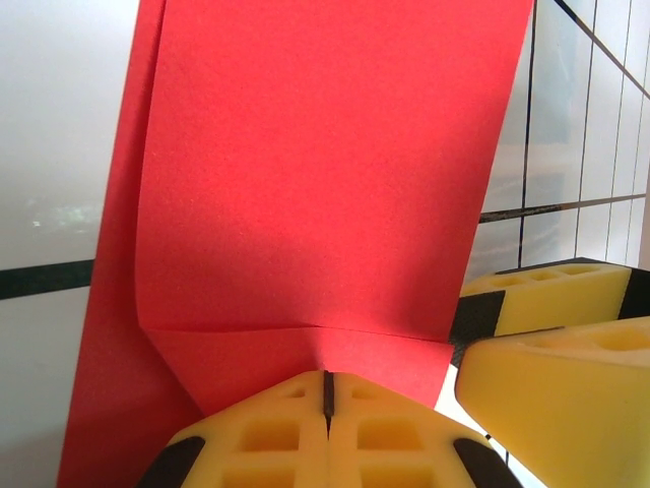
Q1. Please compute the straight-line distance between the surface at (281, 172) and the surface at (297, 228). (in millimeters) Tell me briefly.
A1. Around 11 millimeters.

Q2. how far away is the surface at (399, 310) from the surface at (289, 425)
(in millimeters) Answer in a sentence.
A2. That's roughly 45 millimeters.

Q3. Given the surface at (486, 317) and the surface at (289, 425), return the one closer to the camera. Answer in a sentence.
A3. The surface at (289, 425) is nearer the lens.

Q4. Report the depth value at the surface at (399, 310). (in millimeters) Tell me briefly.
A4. Depth: 105 millimeters.

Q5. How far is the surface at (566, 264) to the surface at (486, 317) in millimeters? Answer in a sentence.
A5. I get 44 millimeters.

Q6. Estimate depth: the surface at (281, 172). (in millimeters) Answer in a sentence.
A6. Its depth is about 77 millimeters.

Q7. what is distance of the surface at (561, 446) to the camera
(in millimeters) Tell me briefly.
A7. Around 72 millimeters.

